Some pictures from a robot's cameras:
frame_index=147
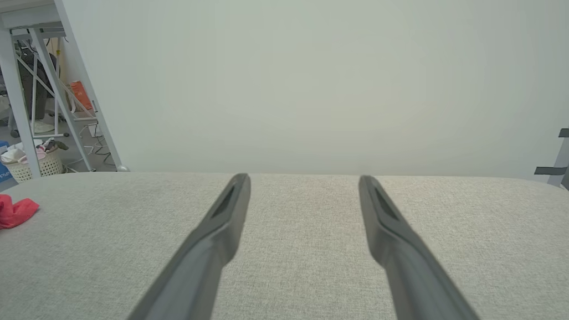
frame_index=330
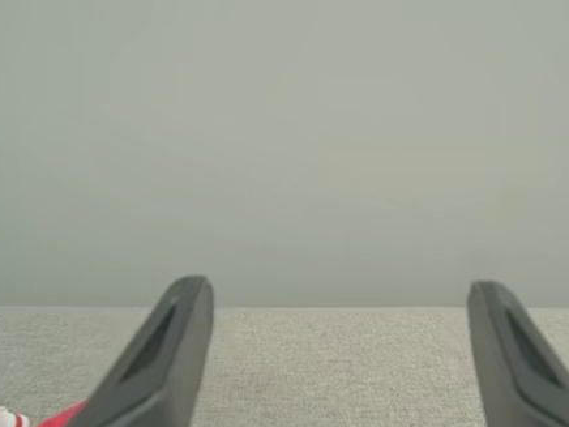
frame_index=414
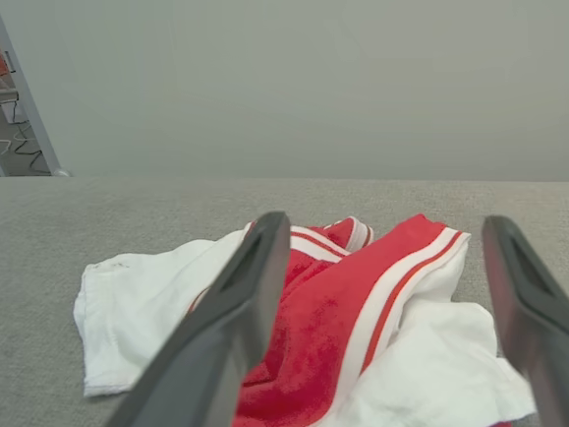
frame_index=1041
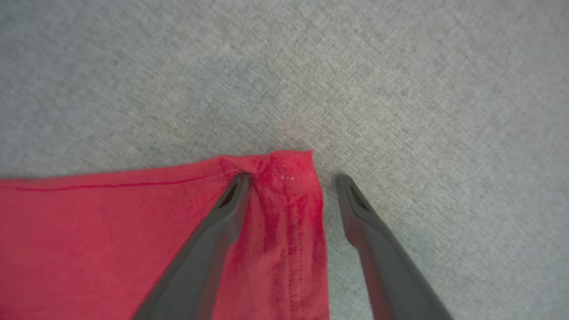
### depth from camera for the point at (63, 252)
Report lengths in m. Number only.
0.092

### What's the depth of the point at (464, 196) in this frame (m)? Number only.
0.093

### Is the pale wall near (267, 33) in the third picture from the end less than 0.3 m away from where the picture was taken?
no

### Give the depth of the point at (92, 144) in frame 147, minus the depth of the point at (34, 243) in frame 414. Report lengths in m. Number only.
1.429

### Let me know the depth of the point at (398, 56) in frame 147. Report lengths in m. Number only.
0.538

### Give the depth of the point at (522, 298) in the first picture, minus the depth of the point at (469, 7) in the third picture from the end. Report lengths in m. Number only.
-0.290

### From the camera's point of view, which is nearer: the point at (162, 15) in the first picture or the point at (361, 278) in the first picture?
point at (361, 278) in the first picture

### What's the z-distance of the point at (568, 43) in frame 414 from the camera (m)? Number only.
0.511

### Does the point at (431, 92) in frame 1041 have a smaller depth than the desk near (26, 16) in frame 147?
yes

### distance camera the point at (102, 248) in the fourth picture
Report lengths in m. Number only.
0.093

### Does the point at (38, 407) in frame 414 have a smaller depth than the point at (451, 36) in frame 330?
yes

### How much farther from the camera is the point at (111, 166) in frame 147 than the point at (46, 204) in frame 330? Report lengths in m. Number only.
0.897

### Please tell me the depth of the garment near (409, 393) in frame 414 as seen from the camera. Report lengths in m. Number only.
0.182

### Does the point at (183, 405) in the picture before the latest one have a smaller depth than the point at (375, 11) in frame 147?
yes

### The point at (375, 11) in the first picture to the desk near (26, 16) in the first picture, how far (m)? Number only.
1.132

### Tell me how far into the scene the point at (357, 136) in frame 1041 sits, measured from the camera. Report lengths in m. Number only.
0.090

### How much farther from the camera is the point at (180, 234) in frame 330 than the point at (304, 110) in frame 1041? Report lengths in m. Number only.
0.535

